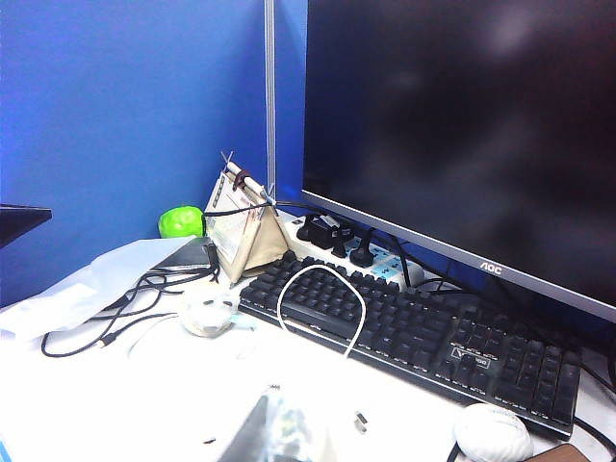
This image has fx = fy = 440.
Q1. To reach the black keyboard at pixel (467, 353), does the green ball need to go left or right, judging by the image?
A1. right

Q2. Which 3D move takes the monitor at pixel (460, 129) to the black keyboard at pixel (467, 353), stated as camera left/right, up/down and forward/back distances?
A2. right: 22mm; down: 255mm; forward: 41mm

Q3. Does the green ball have a width above 30mm?
A3. yes

Q4. Picture-wise, does getting the monitor to the green ball require moving it down or up?
A4. down

Q5. Is the monitor supposed to come closer to the camera or go farther from the camera to get to the green ball?
A5. farther

